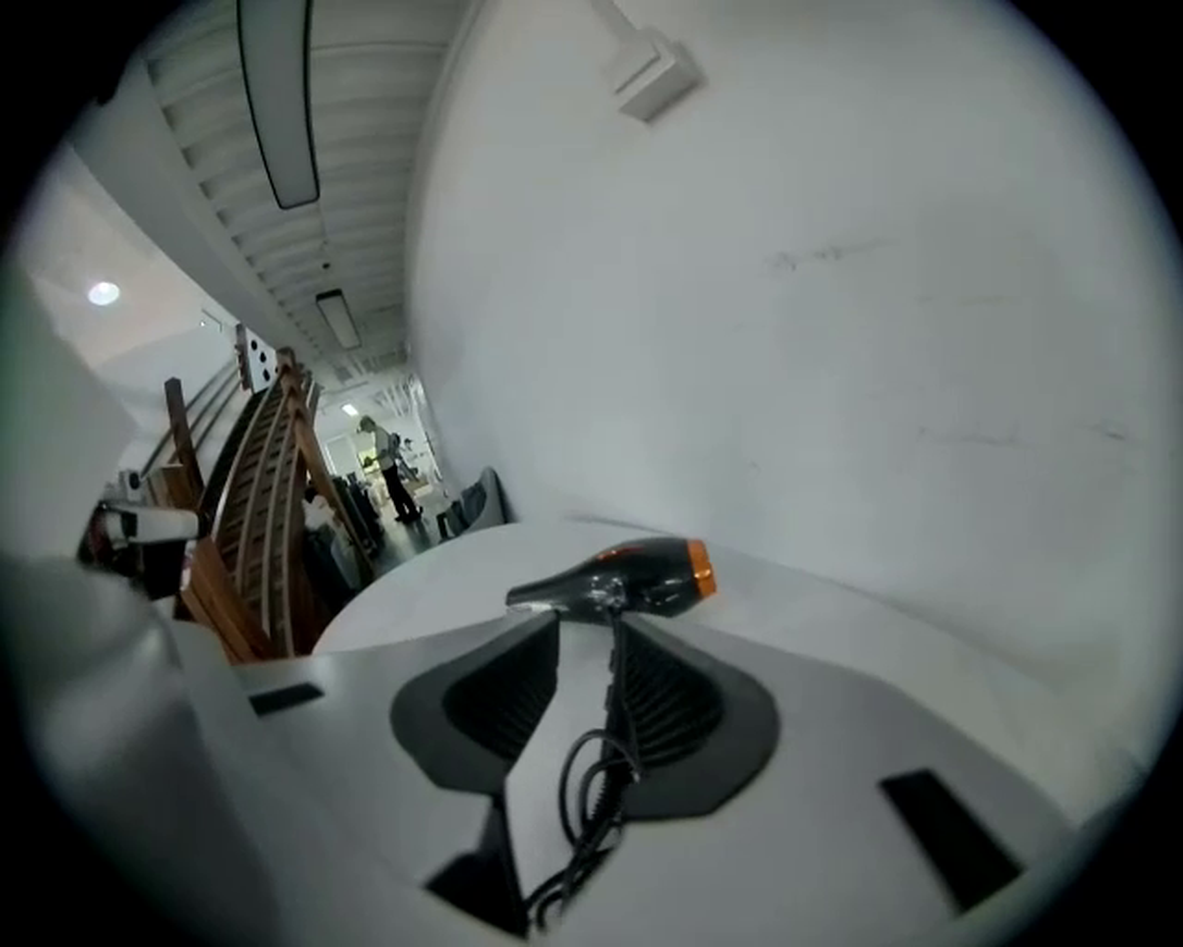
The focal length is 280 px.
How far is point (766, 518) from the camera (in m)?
0.285
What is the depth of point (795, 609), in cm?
24.1
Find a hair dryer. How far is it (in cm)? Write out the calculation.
Location: (662, 574)
Endpoints: (607, 549), (613, 612)
Apparent size = sqrt((613 - 607)^2 + (612 - 549)^2) = 63 px
True size: about 5.8 cm
Depth = focal length * true size / apparent size = 280 * 5.8 / 63 = 25.8 cm
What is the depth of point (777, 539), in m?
0.281
